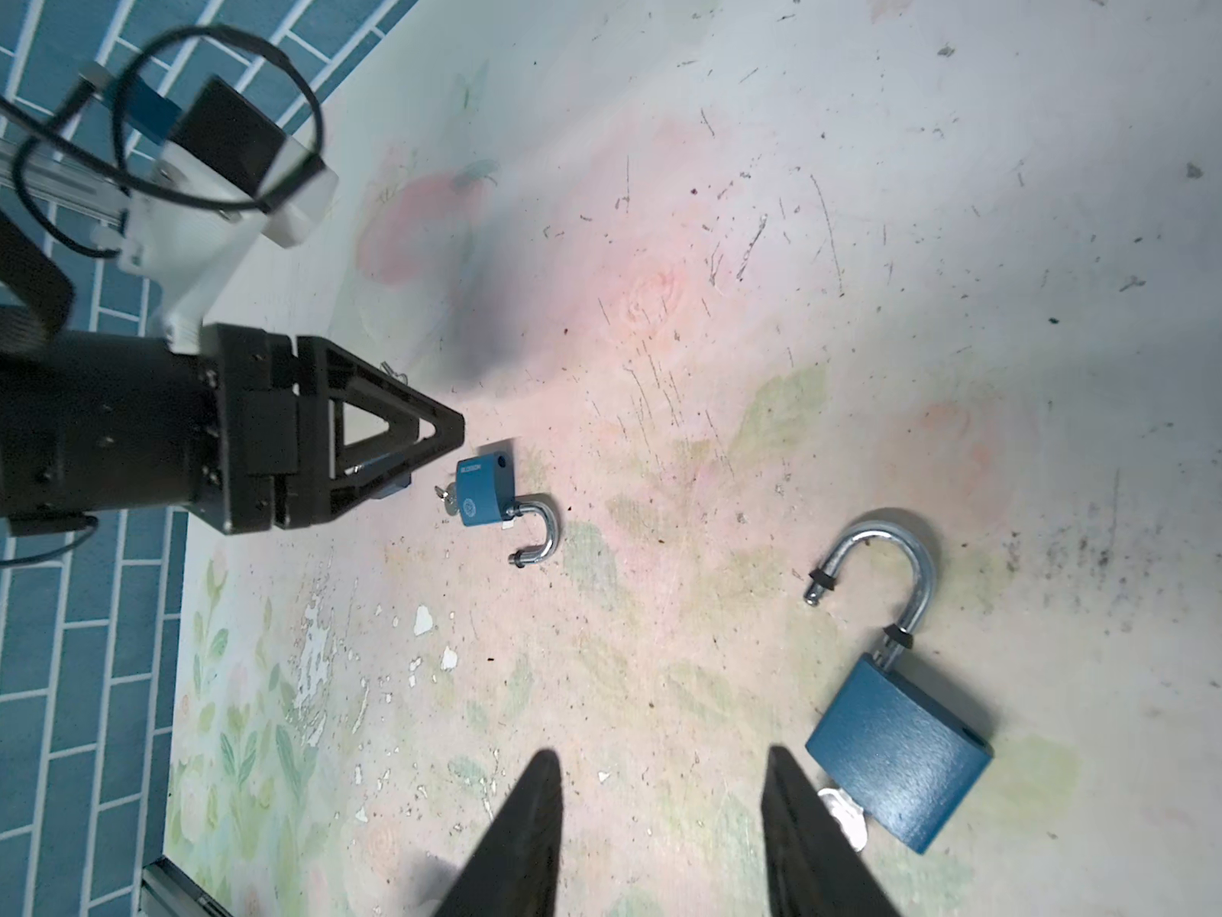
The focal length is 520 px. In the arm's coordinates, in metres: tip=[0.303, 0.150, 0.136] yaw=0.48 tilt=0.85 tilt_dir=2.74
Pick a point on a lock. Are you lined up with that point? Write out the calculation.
Lock: pixel (897, 750)
Spot straight below the gripper: (842, 667)
Error right in the image ≈ 0.020 m
Error up in the image ≈ -0.020 m
Image right, in the arm's axes = (cos(yaw), sin(yaw)) = (cos(0.48), sin(0.48)) = (0.887, 0.462)
Image up, in the arm's axes = (-sin(yaw), cos(yaw)) = (-0.462, 0.887)
Move = error right × image right + error up × image up = 0.020 × (0.887, 0.462) + (-0.020) × (-0.462, 0.887) = (0.027, -0.009) m
Goal = tip + move = (0.303, 0.150) + (0.027, -0.009) = (0.330, 0.141) m
Length of the move = √(0.027² + (-0.009)²) = 0.028 m
Lined up (within 0.02 m)? 0.028 ≥ 0.02, so no
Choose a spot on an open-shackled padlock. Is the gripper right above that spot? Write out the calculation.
Open-shackled padlock: pixel (480, 498)
Spot straight below the gripper: (842, 667)
Error right in the image ≈ -0.180 m
Error up in the image ≈ 0.070 m
Image right, in the arm's axes = (cos(yaw), sin(yaw)) = (cos(0.48), sin(0.48)) = (0.887, 0.462)
Image up, in the arm's axes = (-sin(yaw), cos(yaw)) = (-0.462, 0.887)
Move = error right × image right + error up × image up = -0.180 × (0.887, 0.462) + 0.070 × (-0.462, 0.887) = (-0.192, -0.021) m
Goal = tip + move = (0.303, 0.150) + (-0.192, -0.021) = (0.111, 0.129) m
Length of the move = √((-0.192)² + (-0.021)²) = 0.193 m
Lined up (within 0.02 m)? 0.193 ≥ 0.02, so no
